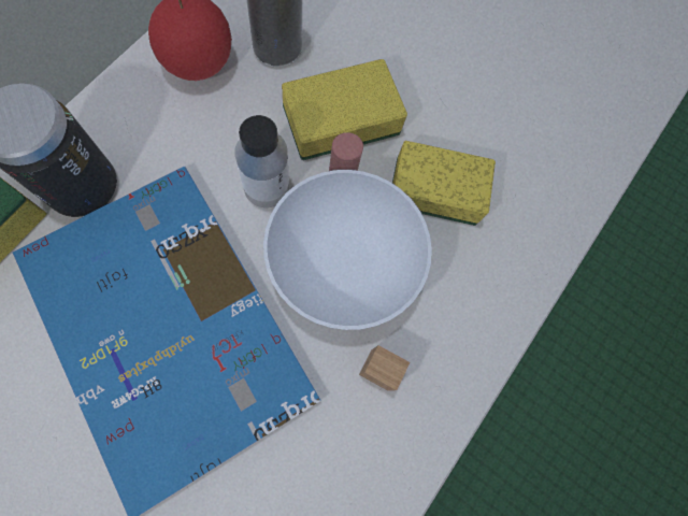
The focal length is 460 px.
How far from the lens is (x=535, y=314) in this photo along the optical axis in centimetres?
43.2

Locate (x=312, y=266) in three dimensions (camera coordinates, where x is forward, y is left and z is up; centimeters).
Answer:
(42.1, 2.9, -0.7)

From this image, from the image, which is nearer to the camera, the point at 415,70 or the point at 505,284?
the point at 505,284

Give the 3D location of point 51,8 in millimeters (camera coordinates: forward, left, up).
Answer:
(677, 452, 387)

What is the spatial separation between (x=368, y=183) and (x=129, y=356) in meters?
0.252

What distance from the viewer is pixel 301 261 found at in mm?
419

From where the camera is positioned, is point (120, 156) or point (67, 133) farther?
point (120, 156)

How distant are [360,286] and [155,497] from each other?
238 mm

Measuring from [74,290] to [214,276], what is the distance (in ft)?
0.399

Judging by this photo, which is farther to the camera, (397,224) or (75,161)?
(397,224)

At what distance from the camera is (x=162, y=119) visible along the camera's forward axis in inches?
17.93

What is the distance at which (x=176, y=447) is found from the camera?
0.357 meters

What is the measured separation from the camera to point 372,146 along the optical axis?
1.535ft

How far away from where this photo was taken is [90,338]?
374 millimetres

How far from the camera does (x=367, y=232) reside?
43.4 cm

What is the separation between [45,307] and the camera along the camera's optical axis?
0.377 m

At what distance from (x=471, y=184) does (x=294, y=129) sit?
0.175 metres

